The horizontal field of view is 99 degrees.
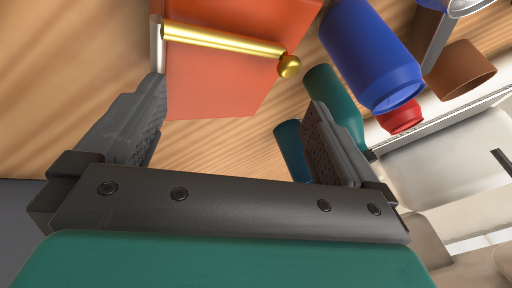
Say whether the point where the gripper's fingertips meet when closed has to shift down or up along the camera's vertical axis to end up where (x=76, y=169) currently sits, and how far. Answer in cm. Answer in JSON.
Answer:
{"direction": "down", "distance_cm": 3.4}

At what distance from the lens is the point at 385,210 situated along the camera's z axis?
0.237 ft

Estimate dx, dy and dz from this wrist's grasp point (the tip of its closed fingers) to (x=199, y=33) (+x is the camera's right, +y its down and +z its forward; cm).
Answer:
(-1.7, -2.9, -4.1)

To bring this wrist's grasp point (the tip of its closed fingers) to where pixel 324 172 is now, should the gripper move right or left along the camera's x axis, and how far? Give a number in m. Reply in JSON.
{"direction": "right", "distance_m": 0.049}

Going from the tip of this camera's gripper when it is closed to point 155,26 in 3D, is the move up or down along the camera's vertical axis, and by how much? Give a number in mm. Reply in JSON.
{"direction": "up", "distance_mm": 31}

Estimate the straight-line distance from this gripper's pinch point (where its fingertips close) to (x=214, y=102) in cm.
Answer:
4.2

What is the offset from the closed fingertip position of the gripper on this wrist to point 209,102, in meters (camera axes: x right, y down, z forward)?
(-0.027, -0.008, 0.031)

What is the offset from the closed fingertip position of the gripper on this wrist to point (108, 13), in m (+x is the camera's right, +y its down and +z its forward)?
(-0.091, -0.065, 0.001)

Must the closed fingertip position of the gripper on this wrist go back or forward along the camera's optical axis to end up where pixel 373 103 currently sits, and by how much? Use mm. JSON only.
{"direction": "forward", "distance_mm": 31}

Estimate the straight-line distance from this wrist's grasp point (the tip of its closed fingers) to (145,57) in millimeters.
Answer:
108

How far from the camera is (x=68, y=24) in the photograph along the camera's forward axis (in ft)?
0.492

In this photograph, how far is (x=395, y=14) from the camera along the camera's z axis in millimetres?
254

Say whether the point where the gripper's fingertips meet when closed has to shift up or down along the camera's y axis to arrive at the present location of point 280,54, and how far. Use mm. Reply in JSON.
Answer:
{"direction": "up", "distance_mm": 32}

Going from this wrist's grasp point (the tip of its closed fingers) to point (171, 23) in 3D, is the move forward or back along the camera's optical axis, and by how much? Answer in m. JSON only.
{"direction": "back", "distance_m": 0.048}

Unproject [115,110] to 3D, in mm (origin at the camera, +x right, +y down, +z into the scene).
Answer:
(-62, -15, 96)

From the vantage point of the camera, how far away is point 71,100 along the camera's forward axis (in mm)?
206

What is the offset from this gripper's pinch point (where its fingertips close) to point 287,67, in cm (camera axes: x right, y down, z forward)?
(3.1, -2.1, -1.6)

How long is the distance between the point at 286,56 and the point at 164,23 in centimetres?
7.0
